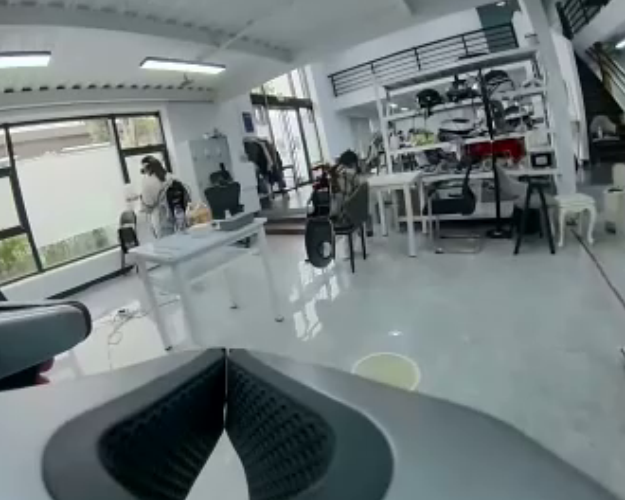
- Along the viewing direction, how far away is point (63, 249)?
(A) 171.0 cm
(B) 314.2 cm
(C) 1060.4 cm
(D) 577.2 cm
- B
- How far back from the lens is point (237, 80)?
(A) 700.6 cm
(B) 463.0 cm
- B
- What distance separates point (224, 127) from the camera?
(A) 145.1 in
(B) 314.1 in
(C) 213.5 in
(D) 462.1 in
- C
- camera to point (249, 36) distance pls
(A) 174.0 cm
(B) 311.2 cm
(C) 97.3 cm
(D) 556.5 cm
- B
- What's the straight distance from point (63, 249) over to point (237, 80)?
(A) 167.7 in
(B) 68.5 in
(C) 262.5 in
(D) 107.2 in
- A
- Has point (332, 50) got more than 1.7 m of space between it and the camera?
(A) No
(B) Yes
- B
